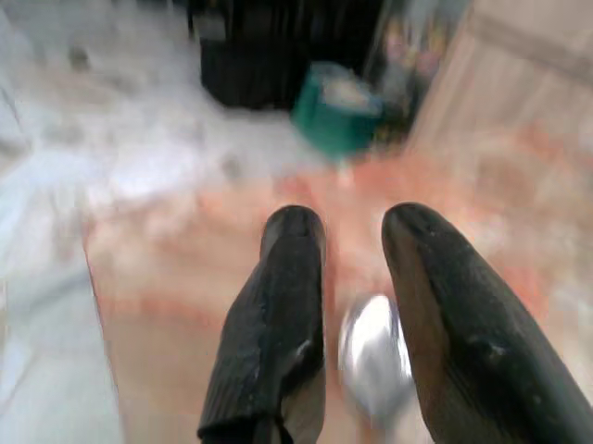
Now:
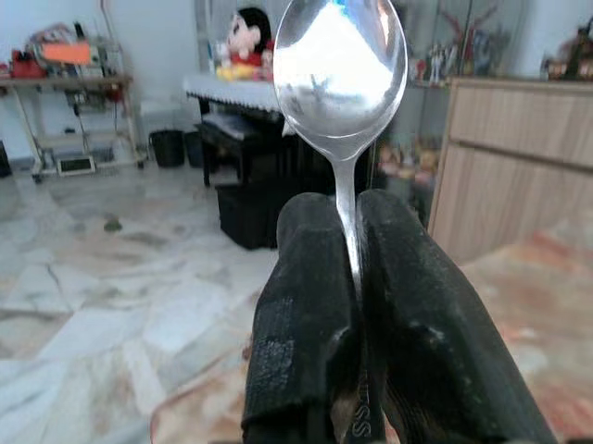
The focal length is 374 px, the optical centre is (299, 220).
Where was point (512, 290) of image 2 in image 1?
[494, 177]
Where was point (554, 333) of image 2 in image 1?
[522, 221]
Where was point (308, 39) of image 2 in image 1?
out of view
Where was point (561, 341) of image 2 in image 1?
[527, 230]
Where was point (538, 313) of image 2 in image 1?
[513, 201]
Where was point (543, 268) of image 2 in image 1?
[529, 163]
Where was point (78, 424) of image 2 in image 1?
[40, 251]
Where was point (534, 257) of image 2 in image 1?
[523, 151]
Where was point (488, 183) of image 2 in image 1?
[494, 78]
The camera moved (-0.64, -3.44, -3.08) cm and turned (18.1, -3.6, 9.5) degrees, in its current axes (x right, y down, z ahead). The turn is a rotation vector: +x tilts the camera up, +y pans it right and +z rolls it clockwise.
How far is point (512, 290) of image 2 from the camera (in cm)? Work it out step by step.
Same point in image 1: (494, 177)
Lens distortion: small
Without the rotation = (494, 177) rotated by (-18.1, 3.6, -9.5) degrees = (525, 261)
Parallax in y = 261 - 290 = -29 px
Pixels from centre = 261 - 220 = 41 px
Depth = (focal length * move down - pixels from centre * move ahead) / parallax = (374 * (-3.44) - 41 * (-3.08)) / (-29) = (-1286.56 - (-126.28)) / (-29) = -1160.28 / (-29) = 40.0 cm
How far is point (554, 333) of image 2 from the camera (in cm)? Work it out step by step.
Same point in image 1: (522, 221)
Lens distortion: small
Without the rotation = (522, 221) rotated by (-18.1, 3.6, -9.5) degrees = (571, 302)
Parallax in y = 302 - 333 = -31 px
Pixels from centre = 302 - 220 = 82 px
Depth = (focal length * move down - pixels from centre * move ahead) / parallax = (374 * (-3.44) - 82 * (-3.08)) / (-31) = (-1286.56 - (-252.56)) / (-31) = -1034 / (-31) = 33.4 cm
